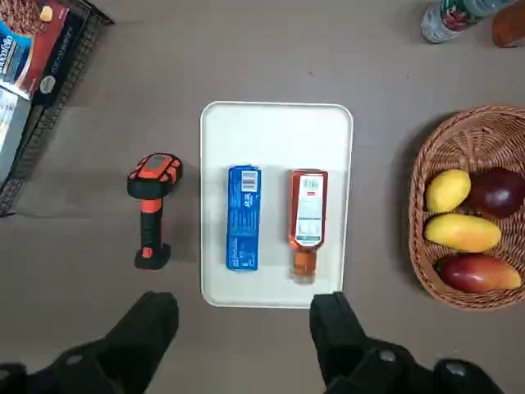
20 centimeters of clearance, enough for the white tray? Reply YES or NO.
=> NO
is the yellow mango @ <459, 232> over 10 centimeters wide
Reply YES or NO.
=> NO
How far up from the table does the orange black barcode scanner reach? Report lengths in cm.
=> 9.2 centimeters
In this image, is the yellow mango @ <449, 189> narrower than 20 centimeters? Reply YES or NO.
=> YES
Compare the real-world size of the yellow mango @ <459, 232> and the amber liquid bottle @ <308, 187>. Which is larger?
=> the amber liquid bottle
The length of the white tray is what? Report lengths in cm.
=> 37.9 centimeters
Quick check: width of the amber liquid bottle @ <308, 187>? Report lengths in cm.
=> 5.7 centimeters
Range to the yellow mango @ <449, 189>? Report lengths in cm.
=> 51.7 centimeters
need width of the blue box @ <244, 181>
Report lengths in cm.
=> 5.2 centimeters
